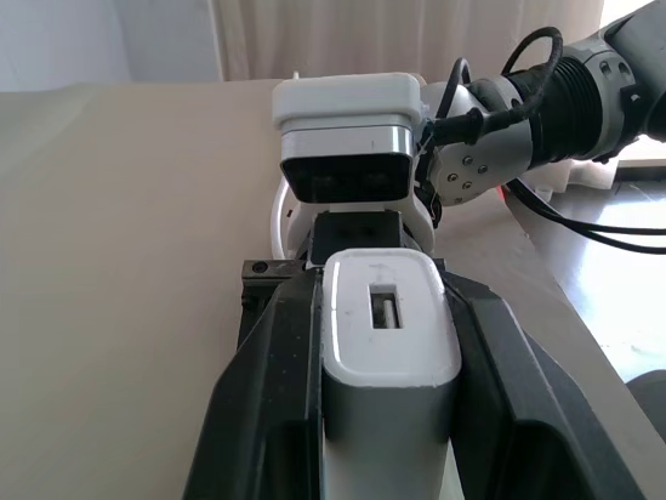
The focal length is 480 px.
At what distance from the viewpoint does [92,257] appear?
30.3 cm

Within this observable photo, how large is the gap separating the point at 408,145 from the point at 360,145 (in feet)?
0.05

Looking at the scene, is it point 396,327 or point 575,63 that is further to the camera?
point 575,63

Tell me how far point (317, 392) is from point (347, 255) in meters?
0.04

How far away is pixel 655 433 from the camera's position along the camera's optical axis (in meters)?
0.18

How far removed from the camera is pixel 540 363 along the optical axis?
6.8 cm

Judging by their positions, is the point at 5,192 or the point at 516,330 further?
the point at 5,192

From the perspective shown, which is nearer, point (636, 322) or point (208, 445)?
point (208, 445)

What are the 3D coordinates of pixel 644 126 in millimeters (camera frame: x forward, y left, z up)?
(268, -175, 69)

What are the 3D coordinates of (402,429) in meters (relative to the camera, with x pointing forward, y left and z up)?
(0.075, -0.011, -0.028)

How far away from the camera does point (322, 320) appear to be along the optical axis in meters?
0.08

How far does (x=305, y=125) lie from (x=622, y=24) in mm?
235

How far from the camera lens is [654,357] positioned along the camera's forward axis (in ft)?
4.15

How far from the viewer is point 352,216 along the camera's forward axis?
18.8cm

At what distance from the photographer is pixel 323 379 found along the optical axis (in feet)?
0.24

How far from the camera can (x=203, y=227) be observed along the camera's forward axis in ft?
1.09

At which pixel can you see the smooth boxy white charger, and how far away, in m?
(386, 358), 0.074 m

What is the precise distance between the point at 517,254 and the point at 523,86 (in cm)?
9.7
